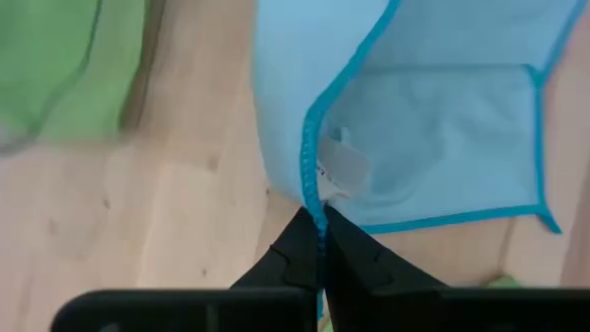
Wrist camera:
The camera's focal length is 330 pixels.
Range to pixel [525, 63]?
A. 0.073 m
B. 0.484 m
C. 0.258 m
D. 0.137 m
C.
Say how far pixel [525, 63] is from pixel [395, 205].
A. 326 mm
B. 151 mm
B.
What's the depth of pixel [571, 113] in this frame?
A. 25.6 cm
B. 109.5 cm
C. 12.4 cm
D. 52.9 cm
A.
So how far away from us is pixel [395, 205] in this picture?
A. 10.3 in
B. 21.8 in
A.
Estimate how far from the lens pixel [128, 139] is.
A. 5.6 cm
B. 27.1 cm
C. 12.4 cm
B.
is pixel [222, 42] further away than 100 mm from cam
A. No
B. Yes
B.
